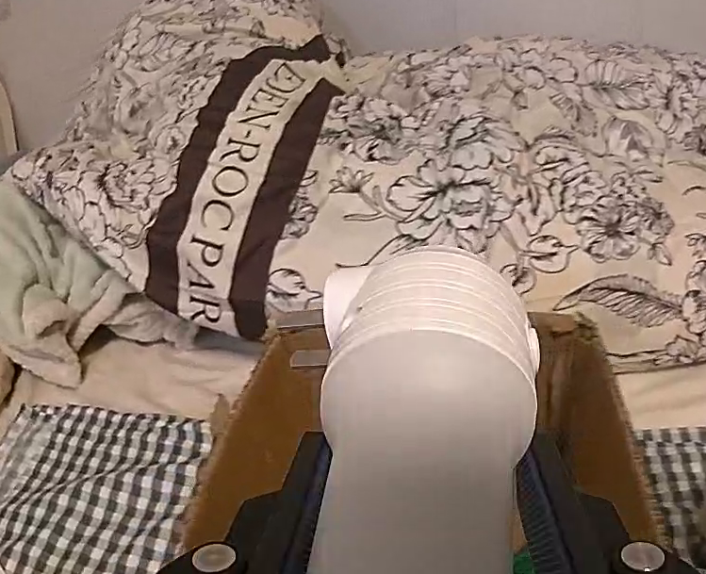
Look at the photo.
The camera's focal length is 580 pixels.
**distance from camera to the cardboard box @ x=613, y=439 (cm)?**
30.7

**Tell me the distance from the viewpoint to point x=663, y=28. I need it in cm.**
100.5

**Which is more close to camera, point x=435, y=69 or point x=493, y=314?**
point x=493, y=314

**distance camera the white plastic bottle @ x=417, y=496
I need it in cm.**
8.3

